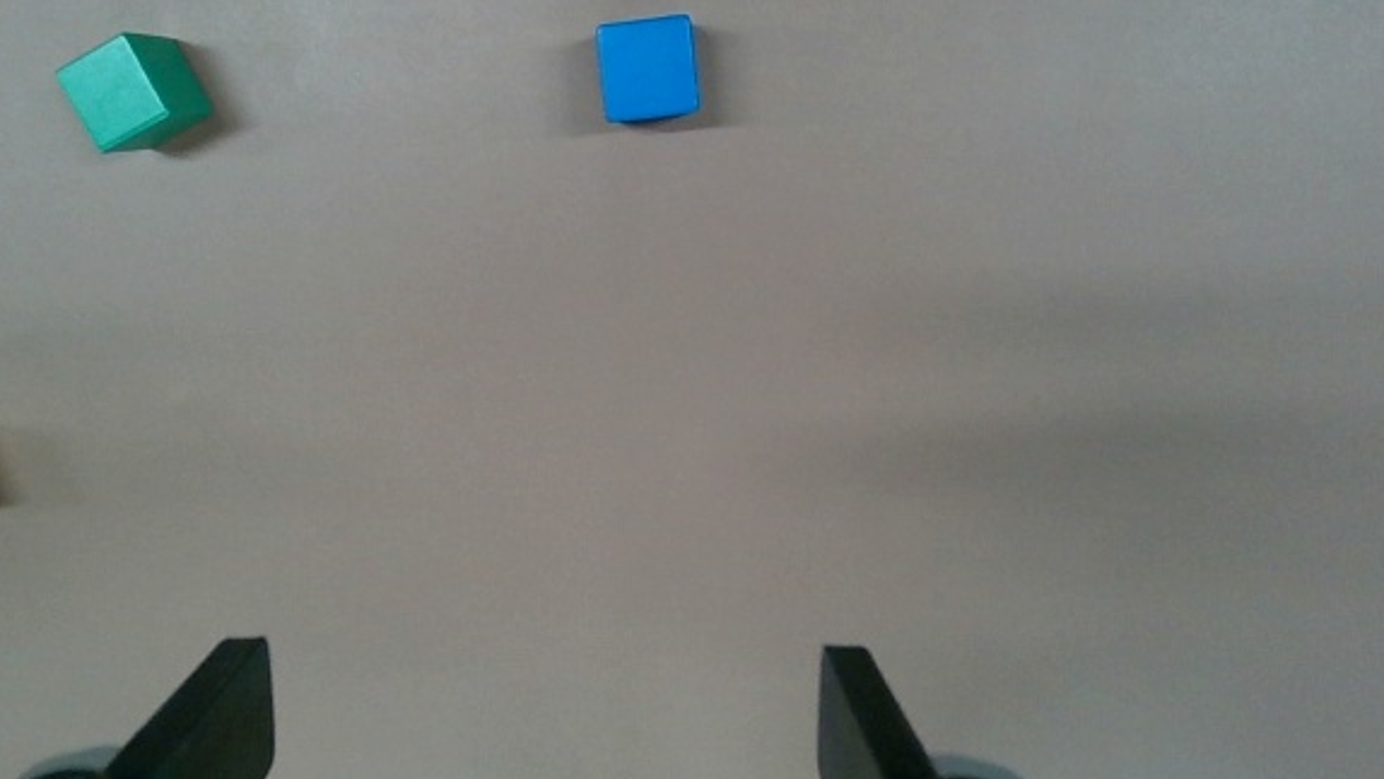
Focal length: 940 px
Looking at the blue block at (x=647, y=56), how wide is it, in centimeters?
5.0 centimeters
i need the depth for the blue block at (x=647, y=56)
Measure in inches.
18.9 inches
